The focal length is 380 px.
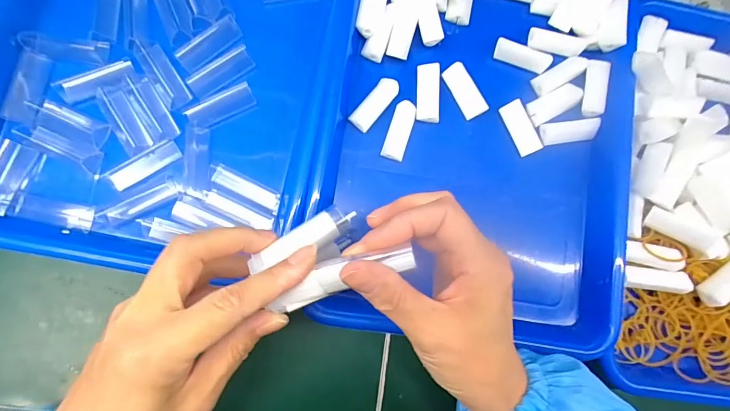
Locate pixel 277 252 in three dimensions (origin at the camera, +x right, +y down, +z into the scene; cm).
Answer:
(-5.1, 2.7, 22.4)

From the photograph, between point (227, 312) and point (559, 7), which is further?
point (559, 7)

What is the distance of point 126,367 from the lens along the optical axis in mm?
162

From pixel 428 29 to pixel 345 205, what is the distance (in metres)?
0.158

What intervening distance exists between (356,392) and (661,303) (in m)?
0.261

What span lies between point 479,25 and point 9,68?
36.6 centimetres

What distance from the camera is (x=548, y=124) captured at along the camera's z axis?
12.73 inches

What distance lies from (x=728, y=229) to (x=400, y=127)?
0.942 ft

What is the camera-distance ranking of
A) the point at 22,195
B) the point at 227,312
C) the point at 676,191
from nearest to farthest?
the point at 227,312 → the point at 22,195 → the point at 676,191

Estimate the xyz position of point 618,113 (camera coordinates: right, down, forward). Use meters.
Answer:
(0.209, -0.076, 0.314)

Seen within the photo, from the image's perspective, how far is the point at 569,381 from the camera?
217mm

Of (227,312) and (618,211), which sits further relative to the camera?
(618,211)

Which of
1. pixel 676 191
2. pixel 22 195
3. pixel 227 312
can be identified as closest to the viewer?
pixel 227 312

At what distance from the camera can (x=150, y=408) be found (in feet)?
0.546

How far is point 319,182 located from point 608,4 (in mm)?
282

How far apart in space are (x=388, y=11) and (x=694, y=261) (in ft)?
1.055

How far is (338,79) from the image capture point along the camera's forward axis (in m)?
0.290

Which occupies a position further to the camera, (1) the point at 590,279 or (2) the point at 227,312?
(1) the point at 590,279

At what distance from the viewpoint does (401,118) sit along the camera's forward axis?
31.2 cm

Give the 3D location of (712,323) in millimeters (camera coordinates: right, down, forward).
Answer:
(282, 95, 309)

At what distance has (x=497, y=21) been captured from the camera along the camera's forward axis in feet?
1.090

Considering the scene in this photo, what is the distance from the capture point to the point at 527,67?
1.083 feet

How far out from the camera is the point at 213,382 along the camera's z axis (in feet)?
0.639
